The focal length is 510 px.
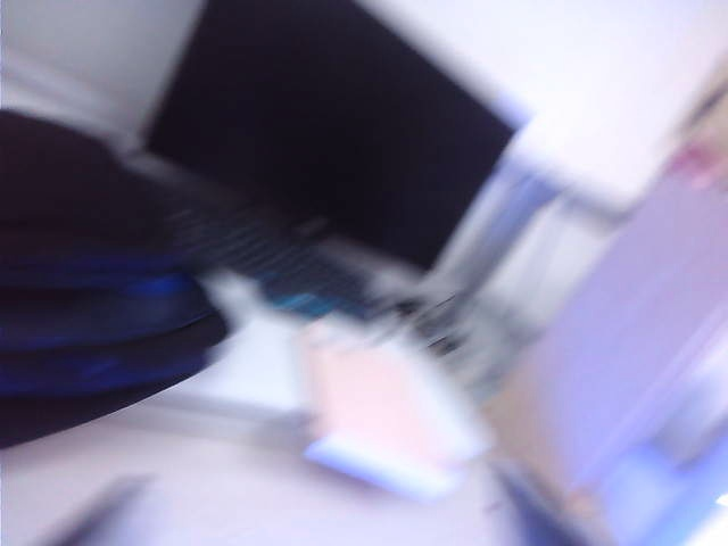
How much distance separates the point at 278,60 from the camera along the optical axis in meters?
0.698

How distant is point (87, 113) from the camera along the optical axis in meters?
0.692

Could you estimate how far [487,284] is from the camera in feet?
3.833

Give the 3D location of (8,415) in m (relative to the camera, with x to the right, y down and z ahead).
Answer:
(-0.213, 0.082, 0.301)

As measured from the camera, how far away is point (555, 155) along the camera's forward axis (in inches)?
42.31

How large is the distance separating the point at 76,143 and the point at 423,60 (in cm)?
50.3

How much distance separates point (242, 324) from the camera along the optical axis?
0.608 metres

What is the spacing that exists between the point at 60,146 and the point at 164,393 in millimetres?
229

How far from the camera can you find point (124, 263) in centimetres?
36.8

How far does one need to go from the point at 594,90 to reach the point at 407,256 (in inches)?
20.50

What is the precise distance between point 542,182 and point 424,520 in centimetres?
76.9

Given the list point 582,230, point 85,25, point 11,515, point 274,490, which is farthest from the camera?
point 582,230

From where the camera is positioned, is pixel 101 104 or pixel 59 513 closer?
pixel 59 513

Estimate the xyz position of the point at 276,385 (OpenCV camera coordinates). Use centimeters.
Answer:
(-10.1, 11.5, 53.8)

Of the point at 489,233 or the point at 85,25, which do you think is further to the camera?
the point at 489,233

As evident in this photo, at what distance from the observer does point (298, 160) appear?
77.1 cm

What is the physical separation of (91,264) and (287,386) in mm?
253

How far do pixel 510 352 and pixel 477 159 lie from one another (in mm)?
406

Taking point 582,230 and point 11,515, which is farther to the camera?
point 582,230

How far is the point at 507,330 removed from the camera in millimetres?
1087

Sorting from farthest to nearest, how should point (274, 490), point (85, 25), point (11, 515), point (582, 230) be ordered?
point (582, 230), point (85, 25), point (274, 490), point (11, 515)

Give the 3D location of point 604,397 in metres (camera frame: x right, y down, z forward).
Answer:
(0.334, 0.178, 0.751)

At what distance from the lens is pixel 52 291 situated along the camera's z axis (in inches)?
13.39
